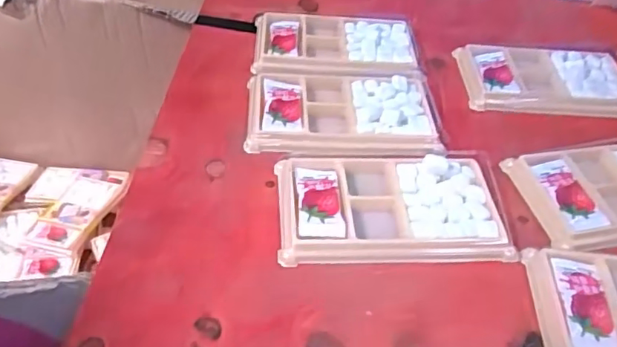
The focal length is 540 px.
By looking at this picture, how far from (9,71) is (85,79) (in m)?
0.104

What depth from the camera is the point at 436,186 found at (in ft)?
1.124

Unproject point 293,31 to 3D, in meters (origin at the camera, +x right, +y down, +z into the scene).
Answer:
(-0.013, -0.123, 0.467)

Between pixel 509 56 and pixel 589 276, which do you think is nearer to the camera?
pixel 589 276

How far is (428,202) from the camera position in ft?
1.095

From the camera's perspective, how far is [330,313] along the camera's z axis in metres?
0.286

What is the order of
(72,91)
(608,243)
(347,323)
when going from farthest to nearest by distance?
(72,91) > (608,243) > (347,323)

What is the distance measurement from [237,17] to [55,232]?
384 mm

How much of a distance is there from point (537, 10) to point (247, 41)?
321 mm

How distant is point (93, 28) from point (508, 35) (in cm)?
48.3

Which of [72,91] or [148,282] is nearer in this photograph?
[148,282]

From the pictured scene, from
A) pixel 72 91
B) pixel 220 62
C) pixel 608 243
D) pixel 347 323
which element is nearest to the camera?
pixel 347 323

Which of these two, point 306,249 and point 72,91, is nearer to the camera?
point 306,249

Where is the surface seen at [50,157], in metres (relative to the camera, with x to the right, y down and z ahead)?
(-0.391, -0.025, 0.812)

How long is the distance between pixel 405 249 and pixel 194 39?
268 mm

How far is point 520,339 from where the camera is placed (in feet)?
0.930

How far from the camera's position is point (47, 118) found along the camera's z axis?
77.3 centimetres

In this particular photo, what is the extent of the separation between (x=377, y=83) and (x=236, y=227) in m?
0.166

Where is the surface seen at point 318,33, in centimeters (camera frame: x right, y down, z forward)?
(0.9, -12.4, 47.4)

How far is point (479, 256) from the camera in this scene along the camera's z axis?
315 millimetres

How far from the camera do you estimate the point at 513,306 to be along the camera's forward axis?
297mm

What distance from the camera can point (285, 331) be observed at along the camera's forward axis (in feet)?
0.911

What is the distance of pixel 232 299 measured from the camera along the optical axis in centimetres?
28.8
